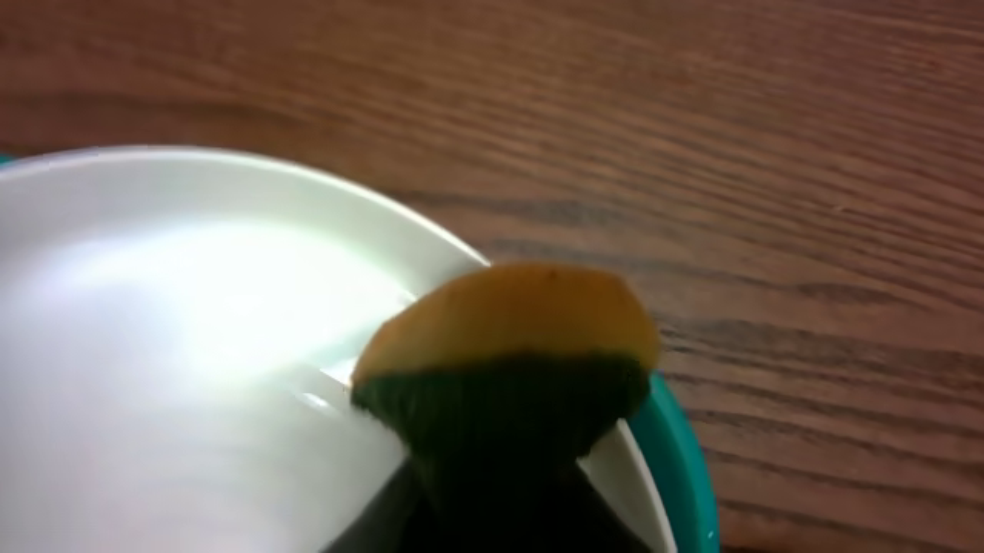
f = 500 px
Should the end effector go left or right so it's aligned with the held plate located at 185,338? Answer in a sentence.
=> To center on the held plate located at 185,338, the arm must translate left.
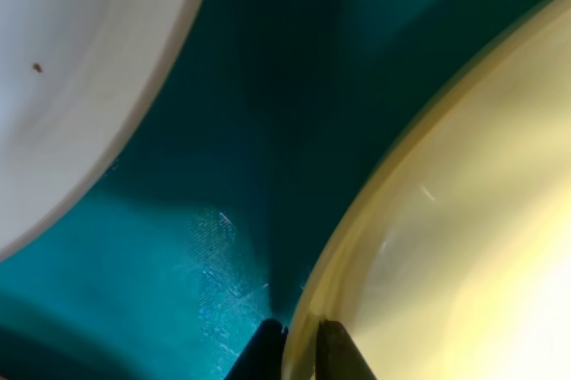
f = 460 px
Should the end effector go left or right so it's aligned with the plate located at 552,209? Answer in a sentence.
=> To center on the plate located at 552,209, the arm must translate right.
